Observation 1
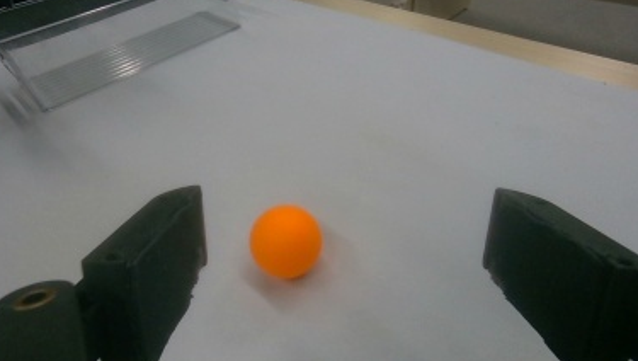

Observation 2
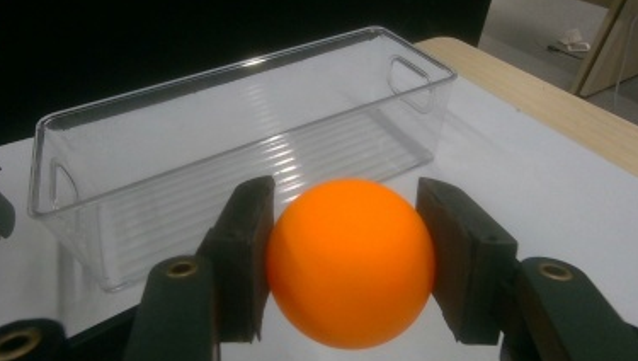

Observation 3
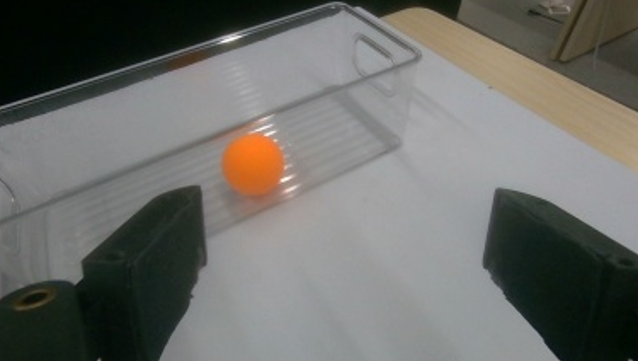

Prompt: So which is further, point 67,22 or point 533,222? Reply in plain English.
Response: For point 67,22 versus point 533,222, the deeper object is point 67,22.

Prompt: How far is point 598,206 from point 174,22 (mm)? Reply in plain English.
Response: The real-world distance between point 598,206 and point 174,22 is approximately 994 mm.

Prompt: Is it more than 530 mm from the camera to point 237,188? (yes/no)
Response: no

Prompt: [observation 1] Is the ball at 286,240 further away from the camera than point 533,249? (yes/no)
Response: yes

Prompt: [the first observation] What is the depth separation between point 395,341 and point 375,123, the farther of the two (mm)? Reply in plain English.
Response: Point 375,123 sits deeper in the scene than point 395,341, by 133 mm.

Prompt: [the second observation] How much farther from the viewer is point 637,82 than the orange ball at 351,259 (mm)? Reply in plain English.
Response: How much farther point 637,82 is than the orange ball at 351,259 from the camera: 1488 mm.

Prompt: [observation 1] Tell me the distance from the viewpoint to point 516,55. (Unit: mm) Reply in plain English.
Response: The camera is separated from point 516,55 by 417 mm.

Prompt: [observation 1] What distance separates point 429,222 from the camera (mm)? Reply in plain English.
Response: From the lens, point 429,222 is about 238 mm away.

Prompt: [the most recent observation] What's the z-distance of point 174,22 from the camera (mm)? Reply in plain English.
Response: The image puts point 174,22 at a depth of 947 mm.

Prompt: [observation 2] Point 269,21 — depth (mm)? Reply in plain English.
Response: The distance from the camera to point 269,21 is 1014 mm.

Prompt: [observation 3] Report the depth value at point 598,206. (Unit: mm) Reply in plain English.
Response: In camera coordinates, point 598,206 has a depth of 241 mm.

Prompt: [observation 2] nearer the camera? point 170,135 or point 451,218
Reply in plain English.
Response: Of point 170,135 and point 451,218, the shallower in depth is point 451,218.

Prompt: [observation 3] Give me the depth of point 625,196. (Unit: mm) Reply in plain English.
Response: From the lens, point 625,196 is about 245 mm away.

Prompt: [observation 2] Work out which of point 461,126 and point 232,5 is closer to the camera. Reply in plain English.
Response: Looking at point 461,126 and point 232,5, the camera sits closer to point 461,126.

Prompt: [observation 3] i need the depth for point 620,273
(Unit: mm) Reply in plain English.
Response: In camera coordinates, point 620,273 has a depth of 63 mm.

